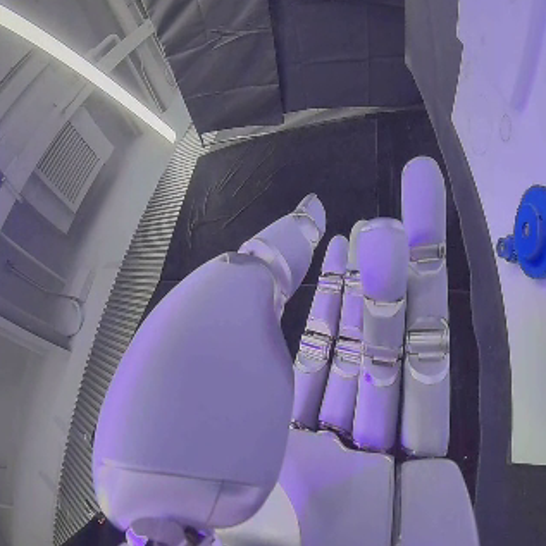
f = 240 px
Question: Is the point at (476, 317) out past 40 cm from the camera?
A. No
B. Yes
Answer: A

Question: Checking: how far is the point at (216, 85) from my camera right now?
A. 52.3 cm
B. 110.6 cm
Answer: B

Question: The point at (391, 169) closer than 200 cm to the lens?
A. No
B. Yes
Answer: B

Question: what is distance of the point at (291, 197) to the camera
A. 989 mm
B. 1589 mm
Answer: A

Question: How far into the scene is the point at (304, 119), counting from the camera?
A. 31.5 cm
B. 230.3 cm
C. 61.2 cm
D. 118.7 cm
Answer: D

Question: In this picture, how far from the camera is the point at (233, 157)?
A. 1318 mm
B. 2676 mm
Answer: A

